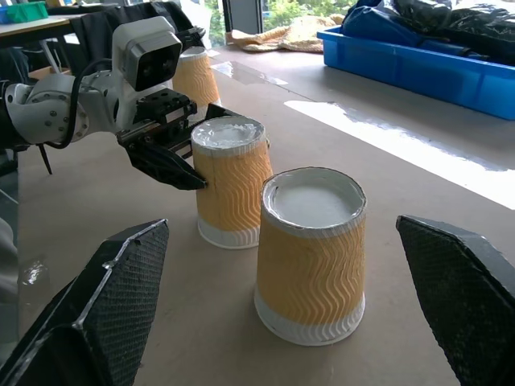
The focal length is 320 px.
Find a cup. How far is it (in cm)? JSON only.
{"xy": [308, 295], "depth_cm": 16.4}
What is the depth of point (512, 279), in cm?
6.1
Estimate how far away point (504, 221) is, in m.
0.249
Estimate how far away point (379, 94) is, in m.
0.481
